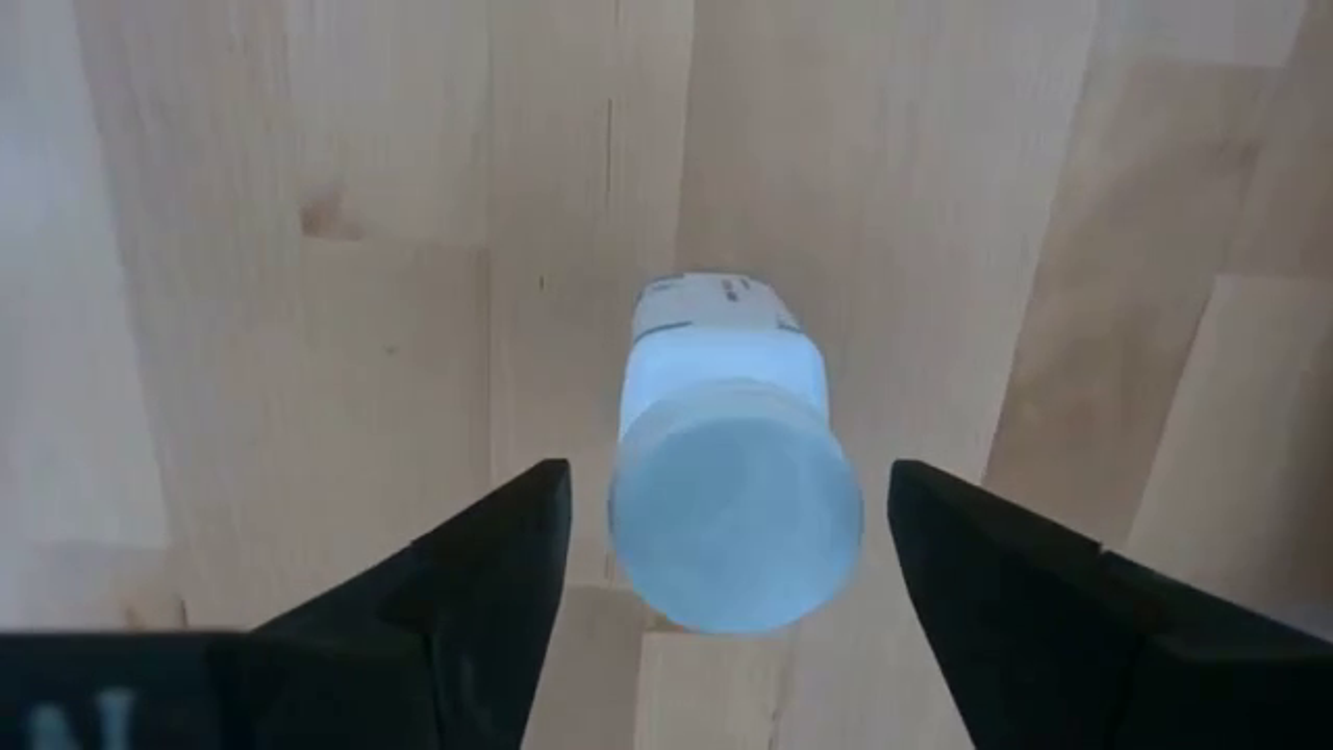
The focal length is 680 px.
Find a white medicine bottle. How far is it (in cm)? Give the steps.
Pixel: (734, 501)
Opposite edges: (617, 452), (842, 452)
Size in pixels = 842 - 617 = 225 px
Physical size: about 3.4 cm
Depth = focal length * physical size / size in pixels = 680 * 3.4 / 225 = 10.3 cm
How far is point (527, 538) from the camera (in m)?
0.080
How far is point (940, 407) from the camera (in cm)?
18.6
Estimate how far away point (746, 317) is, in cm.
12.9
